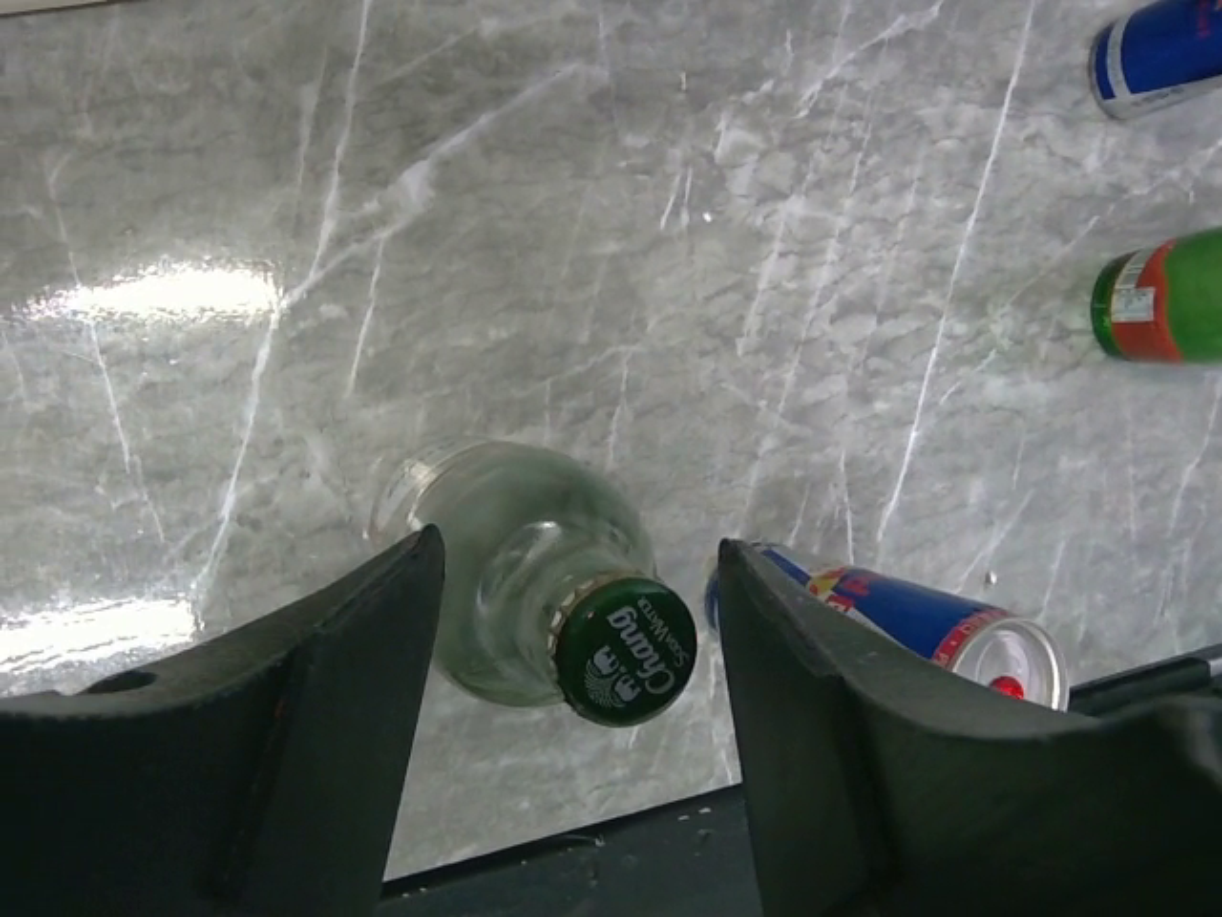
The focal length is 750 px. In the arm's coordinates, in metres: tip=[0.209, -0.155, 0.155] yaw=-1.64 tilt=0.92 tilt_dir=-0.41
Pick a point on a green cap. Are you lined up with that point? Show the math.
Green cap: pixel (625, 640)
Spot straight below the gripper: (578, 552)
Error right in the image ≈ 0.000 m
Error up in the image ≈ -0.013 m
Image right, in the arm's axes = (cos(yaw), sin(yaw)) = (cos(-1.64), sin(-1.64)) = (-0.069, -0.998)
Image up, in the arm's axes = (-sin(yaw), cos(yaw)) = (0.998, -0.069)
Move = error right × image right + error up × image up = 0.000 × (-0.069, -0.998) + (-0.013) × (0.998, -0.069) = (-0.013, 0.001) m
Goal = tip + move = (0.209, -0.155) + (-0.013, 0.001) = (0.196, -0.154) m
Distance to move = √((-0.013)² + 0.001²) = 0.013 m
Lined up (within 0.02 m)? 0.013 < 0.02, so yes
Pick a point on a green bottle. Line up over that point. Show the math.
Green bottle: pixel (1156, 304)
Spot straight below the gripper: (578, 552)
Error right in the image ≈ 0.350 m
Error up in the image ≈ 0.094 m
Image right, in the arm's axes = (cos(yaw), sin(yaw)) = (cos(-1.64), sin(-1.64)) = (-0.069, -0.998)
Image up, in the arm's axes = (-sin(yaw), cos(yaw)) = (0.998, -0.069)
Move = error right × image right + error up × image up = 0.350 × (-0.069, -0.998) + 0.094 × (0.998, -0.069) = (0.070, -0.356) m
Goal = tip + move = (0.209, -0.155) + (0.070, -0.356) = (0.279, -0.511) m
Distance to move = √(0.070² + (-0.356)²) = 0.363 m
Lined up to begin with (within 0.02 m)? 0.363 ≥ 0.02, so no
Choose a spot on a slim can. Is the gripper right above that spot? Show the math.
Slim can: pixel (978, 640)
Spot straight below the gripper: (578, 552)
Error right in the image ≈ 0.130 m
Error up in the image ≈ -0.034 m
Image right, in the arm's axes = (cos(yaw), sin(yaw)) = (cos(-1.64), sin(-1.64)) = (-0.069, -0.998)
Image up, in the arm's axes = (-sin(yaw), cos(yaw)) = (0.998, -0.069)
Move = error right × image right + error up × image up = 0.130 × (-0.069, -0.998) + (-0.034) × (0.998, -0.069) = (-0.043, -0.127) m
Goal = tip + move = (0.209, -0.155) + (-0.043, -0.127) = (0.166, -0.282) m
Distance to move = √((-0.043)² + (-0.127)²) = 0.134 m
Lined up (within 0.02 m)? 0.134 ≥ 0.02, so no
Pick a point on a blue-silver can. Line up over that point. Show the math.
Blue-silver can: pixel (1156, 58)
Spot straight below the gripper: (578, 552)
Error right in the image ≈ 0.343 m
Error up in the image ≈ 0.215 m
Image right, in the arm's axes = (cos(yaw), sin(yaw)) = (cos(-1.64), sin(-1.64)) = (-0.069, -0.998)
Image up, in the arm's axes = (-sin(yaw), cos(yaw)) = (0.998, -0.069)
Move = error right × image right + error up × image up = 0.343 × (-0.069, -0.998) + 0.215 × (0.998, -0.069) = (0.191, -0.357) m
Goal = tip + move = (0.209, -0.155) + (0.191, -0.357) = (0.400, -0.512) m
Distance to move = √(0.191² + (-0.357)²) = 0.405 m
Lined up to begin with (within 0.02 m)? 0.405 ≥ 0.02, so no
